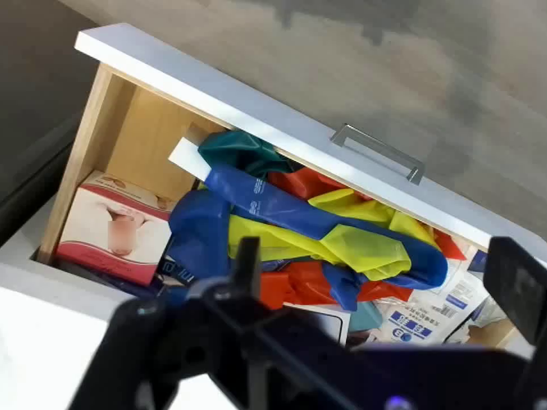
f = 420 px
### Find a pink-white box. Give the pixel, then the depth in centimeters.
<119, 228>, 59.9 cm

